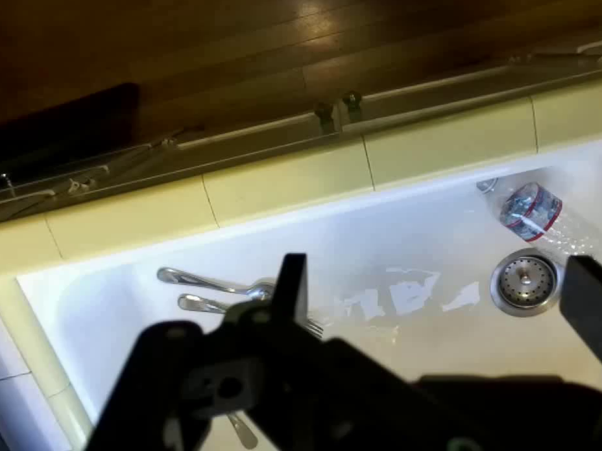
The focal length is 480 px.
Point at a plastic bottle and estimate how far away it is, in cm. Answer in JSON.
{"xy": [530, 212], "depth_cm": 61.7}
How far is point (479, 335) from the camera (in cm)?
72.6
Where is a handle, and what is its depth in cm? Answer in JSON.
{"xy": [170, 275], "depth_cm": 66.9}
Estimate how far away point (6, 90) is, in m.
1.047
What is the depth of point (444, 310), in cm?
70.9
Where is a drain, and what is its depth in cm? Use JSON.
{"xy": [528, 277], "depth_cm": 70.5}
